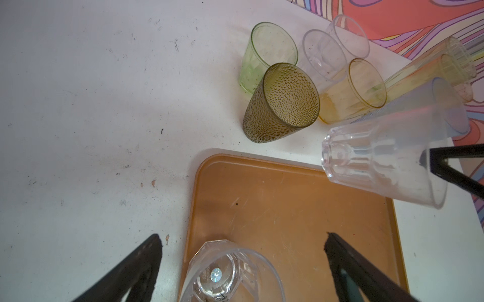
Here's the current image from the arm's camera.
Counting only the direction the gripper points, the smooth orange-brown tray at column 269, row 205 is ahead of the jaw tips by 12.6 centimeters.
For the fingers to line up with the smooth orange-brown tray, the hand should shift 4.1 centimeters right.
